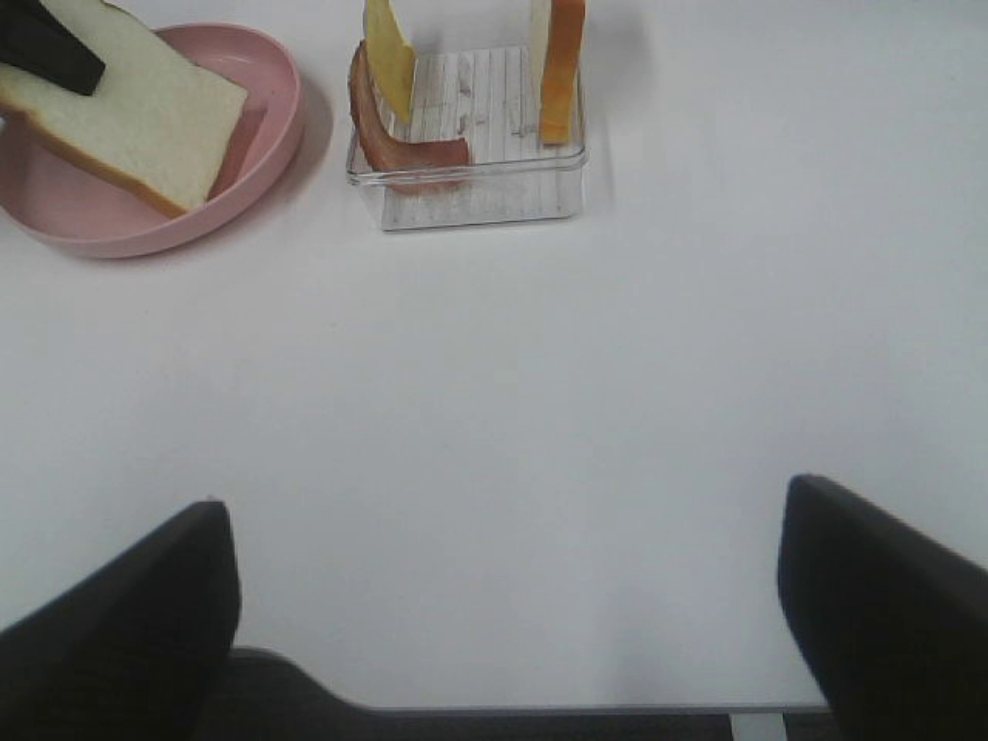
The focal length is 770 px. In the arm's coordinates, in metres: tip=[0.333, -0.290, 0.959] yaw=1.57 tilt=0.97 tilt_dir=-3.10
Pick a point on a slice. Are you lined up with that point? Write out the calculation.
Slice: at (131, 108)
Going straight down, the gripper lands: below the picture
Error right in the picture: about -0.216 m
Error up in the picture: about 0.333 m
Picture right, in the arm's axes = (cos(yaw), sin(yaw)) = (cos(1.57), sin(1.57)) = (0.001, 1.000)
Picture up, in the arm's axes = (-sin(yaw), cos(yaw)) = (-1.000, 0.001)
Move = error right * picture right + error up * picture up = -0.216 * (0.001, 1.000) + 0.333 * (-1.000, 0.001) = (-0.333, -0.216) m
New position = tip + move = (0.333, -0.290) + (-0.333, -0.216) = (0.000, -0.506) m
Distance to move = sqrt((-0.333)^2 + (-0.216)^2) = 0.397 m
Lined up (within 0.02 m)? 0.397 >= 0.02, so no
